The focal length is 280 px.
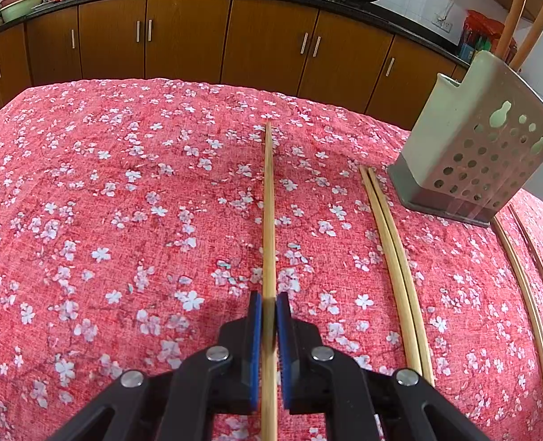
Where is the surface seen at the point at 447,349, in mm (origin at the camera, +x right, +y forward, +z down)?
(108, 128, 77)

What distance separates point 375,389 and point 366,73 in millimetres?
1420

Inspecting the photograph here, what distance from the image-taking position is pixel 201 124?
0.23 m

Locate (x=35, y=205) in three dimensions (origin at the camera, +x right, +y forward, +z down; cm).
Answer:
(-15.9, 13.5, -1.3)

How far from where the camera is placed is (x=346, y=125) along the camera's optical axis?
285mm

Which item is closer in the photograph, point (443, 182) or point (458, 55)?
point (443, 182)

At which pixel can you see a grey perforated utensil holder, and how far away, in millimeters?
(478,144), 157 millimeters

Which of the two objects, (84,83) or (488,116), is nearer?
(488,116)

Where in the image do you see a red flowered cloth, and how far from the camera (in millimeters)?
(68,234), 129 millimeters

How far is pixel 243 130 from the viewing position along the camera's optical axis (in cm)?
23.2

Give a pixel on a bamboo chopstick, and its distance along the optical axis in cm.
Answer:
(268,211), 16.4 cm

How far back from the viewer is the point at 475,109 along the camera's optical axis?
0.14m

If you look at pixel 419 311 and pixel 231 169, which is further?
pixel 231 169

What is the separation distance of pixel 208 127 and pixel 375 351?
0.685ft

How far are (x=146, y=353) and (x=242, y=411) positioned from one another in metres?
0.06

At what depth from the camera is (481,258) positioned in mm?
192

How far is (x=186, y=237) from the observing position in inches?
5.77

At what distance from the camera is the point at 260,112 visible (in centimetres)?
25.9

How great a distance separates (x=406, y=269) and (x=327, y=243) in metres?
0.06

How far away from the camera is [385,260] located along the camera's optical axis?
0.543ft
